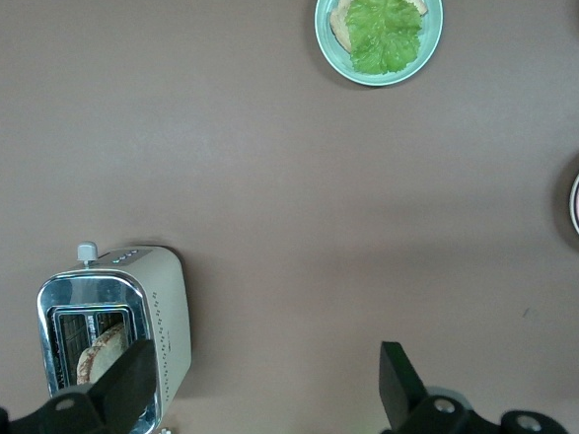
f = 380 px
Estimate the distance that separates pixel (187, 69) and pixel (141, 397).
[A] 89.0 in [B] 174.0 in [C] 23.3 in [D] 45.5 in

C

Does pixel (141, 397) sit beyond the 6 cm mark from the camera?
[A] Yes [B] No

A

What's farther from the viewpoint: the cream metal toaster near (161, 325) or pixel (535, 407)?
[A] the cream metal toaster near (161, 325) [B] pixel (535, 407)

B

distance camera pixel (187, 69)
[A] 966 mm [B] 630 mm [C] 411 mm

B

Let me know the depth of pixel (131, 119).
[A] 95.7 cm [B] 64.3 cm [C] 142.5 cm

B

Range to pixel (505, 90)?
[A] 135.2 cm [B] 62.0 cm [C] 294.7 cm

B

